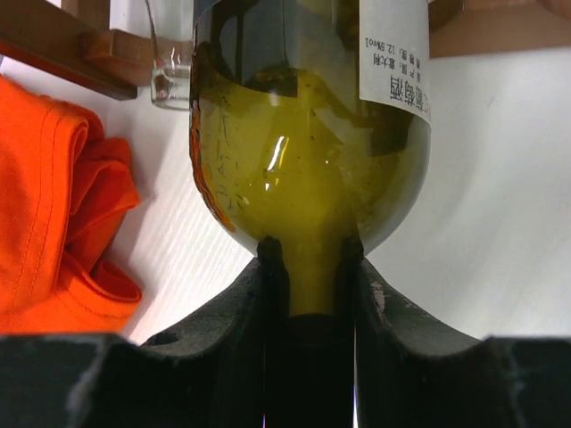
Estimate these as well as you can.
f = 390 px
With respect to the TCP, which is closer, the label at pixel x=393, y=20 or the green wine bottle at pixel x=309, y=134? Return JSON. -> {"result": "green wine bottle"}
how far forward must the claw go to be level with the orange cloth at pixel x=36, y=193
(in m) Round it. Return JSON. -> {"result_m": 0.05}
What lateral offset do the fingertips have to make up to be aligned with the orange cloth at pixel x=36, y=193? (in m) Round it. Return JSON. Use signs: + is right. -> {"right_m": -0.14}
